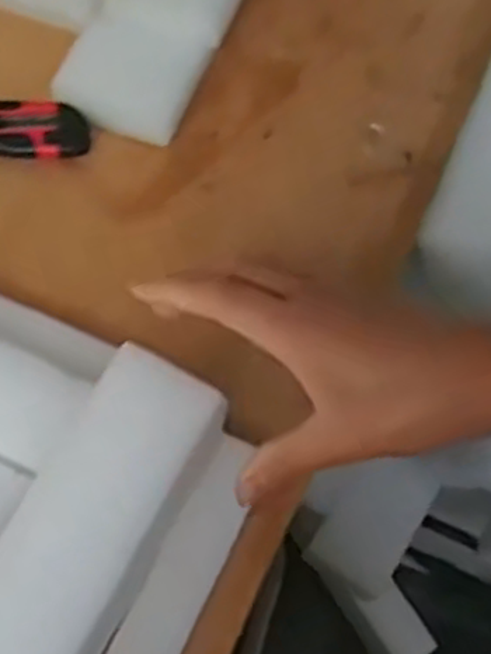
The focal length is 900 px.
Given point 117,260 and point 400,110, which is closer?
point 117,260

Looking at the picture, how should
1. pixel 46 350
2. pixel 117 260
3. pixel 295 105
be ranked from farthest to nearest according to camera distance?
pixel 295 105 > pixel 117 260 > pixel 46 350

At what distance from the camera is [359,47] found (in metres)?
0.631

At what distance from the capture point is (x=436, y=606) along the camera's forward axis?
3.627ft

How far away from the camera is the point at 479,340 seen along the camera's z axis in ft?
1.194

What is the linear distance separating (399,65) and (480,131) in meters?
0.073

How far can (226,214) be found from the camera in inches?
21.88

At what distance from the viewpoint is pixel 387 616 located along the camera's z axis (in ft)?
3.318

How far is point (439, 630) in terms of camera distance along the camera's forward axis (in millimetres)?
1092

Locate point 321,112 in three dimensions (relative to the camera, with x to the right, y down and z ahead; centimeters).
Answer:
(4.9, -14.2, 60.0)

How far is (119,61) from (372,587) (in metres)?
0.654

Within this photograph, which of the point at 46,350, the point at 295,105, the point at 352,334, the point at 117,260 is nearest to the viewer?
the point at 352,334

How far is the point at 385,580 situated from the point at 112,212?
0.599m

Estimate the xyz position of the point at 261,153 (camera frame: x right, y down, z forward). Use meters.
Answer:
(0.009, -0.111, 0.578)

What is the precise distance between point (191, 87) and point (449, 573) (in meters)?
0.749

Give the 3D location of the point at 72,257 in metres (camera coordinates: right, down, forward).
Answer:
(-0.106, -0.043, 0.539)

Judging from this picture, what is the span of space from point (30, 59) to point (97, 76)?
0.341 feet

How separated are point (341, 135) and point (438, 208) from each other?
0.078 meters

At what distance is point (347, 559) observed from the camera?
37.67 inches

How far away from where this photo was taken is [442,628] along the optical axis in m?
1.090

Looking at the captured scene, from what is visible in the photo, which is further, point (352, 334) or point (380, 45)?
point (380, 45)

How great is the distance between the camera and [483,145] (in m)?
0.603

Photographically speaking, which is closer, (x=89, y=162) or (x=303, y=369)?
(x=303, y=369)
